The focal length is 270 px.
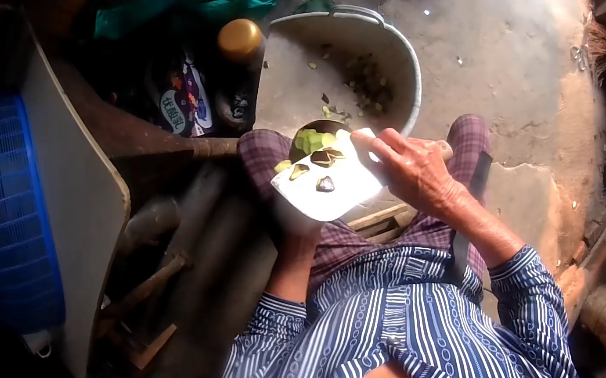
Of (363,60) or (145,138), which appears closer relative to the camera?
(145,138)

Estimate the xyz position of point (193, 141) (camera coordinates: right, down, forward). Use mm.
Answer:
(-214, -94, 489)

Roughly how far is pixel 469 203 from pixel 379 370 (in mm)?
217

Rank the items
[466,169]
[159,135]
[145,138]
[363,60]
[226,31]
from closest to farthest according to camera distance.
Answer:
[145,138] < [159,135] < [466,169] < [226,31] < [363,60]

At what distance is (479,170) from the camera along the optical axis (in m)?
0.440

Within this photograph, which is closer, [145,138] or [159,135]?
[145,138]

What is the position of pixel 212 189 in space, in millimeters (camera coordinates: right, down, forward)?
(-321, 0, 920)

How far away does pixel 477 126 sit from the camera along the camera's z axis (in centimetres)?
45.3

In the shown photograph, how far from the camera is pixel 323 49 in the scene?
725mm

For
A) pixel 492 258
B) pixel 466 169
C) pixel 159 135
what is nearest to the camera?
pixel 492 258

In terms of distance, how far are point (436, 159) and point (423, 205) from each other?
5.5 centimetres

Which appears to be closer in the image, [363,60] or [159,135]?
[159,135]

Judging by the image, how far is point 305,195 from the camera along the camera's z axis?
0.918 feet

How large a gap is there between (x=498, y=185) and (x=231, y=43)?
3.249ft

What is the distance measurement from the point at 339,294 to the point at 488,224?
9.68 inches

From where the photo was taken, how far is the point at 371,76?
2.552ft

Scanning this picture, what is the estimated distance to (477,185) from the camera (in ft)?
1.450

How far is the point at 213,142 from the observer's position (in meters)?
0.568

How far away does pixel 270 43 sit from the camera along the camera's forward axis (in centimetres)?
68.4

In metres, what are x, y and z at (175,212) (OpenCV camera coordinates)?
(-0.500, 0.088, 0.973)

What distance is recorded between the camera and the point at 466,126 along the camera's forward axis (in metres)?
0.464

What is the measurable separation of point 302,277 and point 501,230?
0.281m

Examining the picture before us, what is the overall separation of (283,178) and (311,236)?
0.368ft
